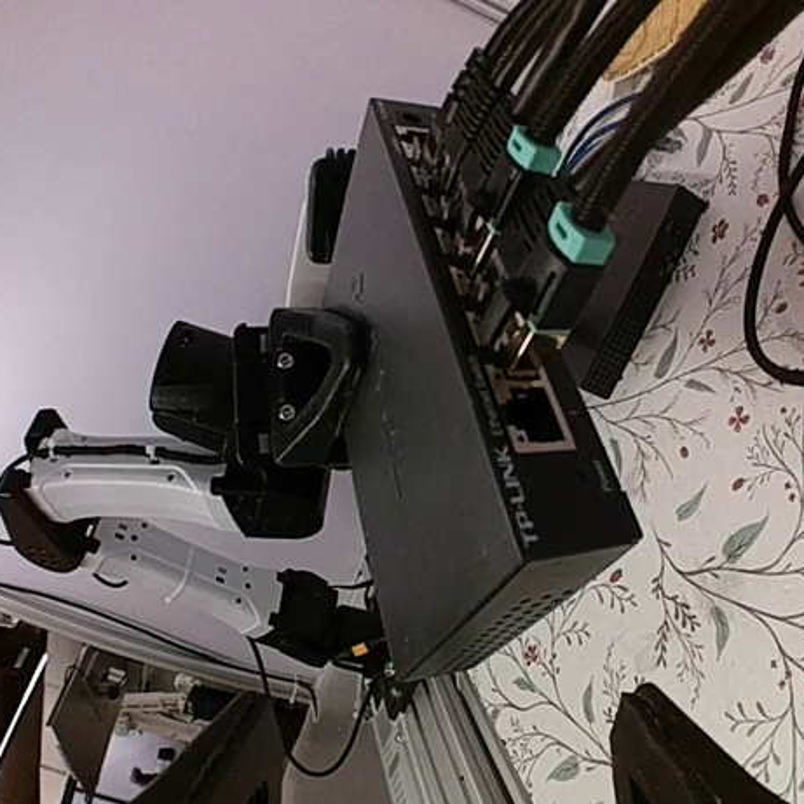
From the fingertips, the distance to the teal-booted plug at (x=581, y=245) comes to 8.2 centimeters.
